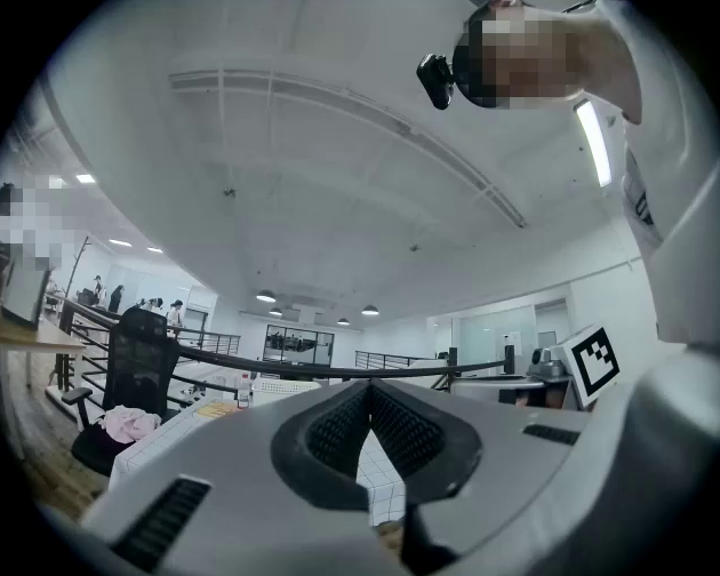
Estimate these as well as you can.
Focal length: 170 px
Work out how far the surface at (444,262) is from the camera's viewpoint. 161.0 inches
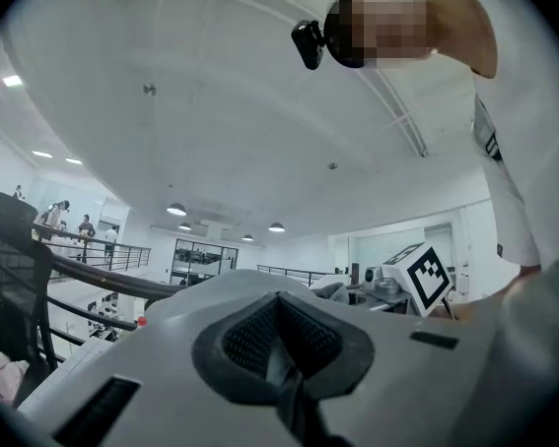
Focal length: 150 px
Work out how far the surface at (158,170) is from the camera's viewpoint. 131.9 inches
